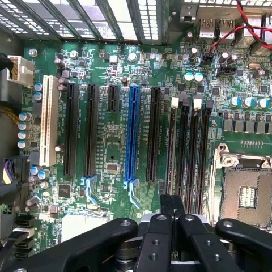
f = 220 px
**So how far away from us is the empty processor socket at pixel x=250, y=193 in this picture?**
~8.2 inches

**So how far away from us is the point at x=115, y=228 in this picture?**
~3.9 inches

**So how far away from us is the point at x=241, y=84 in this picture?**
~8.2 inches

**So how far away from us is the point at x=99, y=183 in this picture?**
~9.0 inches

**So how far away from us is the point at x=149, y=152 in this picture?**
~8.5 inches

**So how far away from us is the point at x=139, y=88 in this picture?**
~8.6 inches

